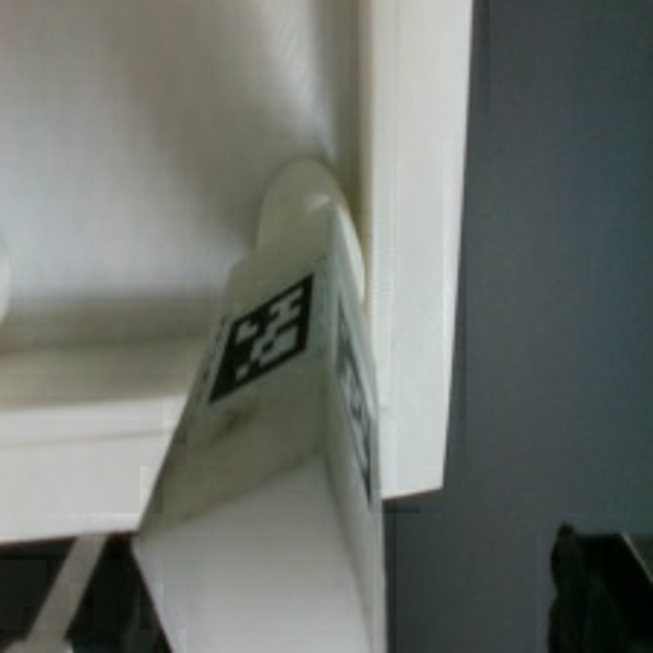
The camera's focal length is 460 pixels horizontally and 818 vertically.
Seen from the camera, the leg near column 278, row 438 lies at a depth of 3.1 inches.
The camera sees the surface at column 400, row 596 at a depth of 8.3 inches.
Between the surface at column 292, row 473 and the surface at column 33, row 109, the one lying at greater depth is the surface at column 33, row 109.
The distance between the lens and the surface at column 360, row 223 is 5.8 inches.
In this image, the depth of the surface at column 13, row 304 is roughly 6.2 inches.
